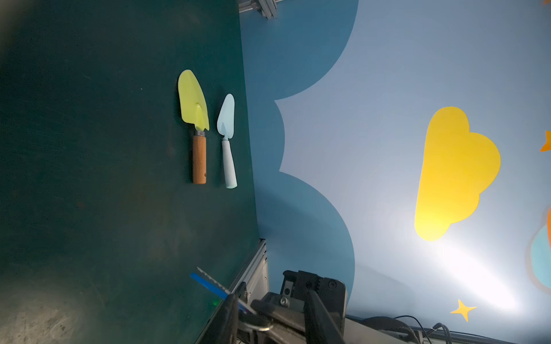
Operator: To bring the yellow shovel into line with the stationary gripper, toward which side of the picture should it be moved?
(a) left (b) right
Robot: b
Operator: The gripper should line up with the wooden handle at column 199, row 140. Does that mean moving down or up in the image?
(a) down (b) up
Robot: b
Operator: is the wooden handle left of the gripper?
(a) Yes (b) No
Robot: a
